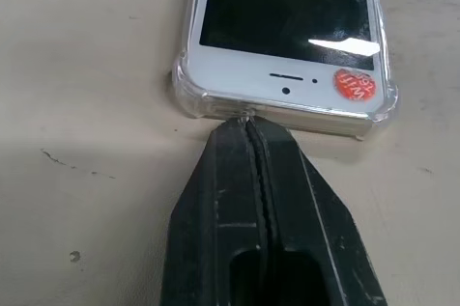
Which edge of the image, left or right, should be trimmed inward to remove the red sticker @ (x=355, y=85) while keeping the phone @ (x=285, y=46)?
right

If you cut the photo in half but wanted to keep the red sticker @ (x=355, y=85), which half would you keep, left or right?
right

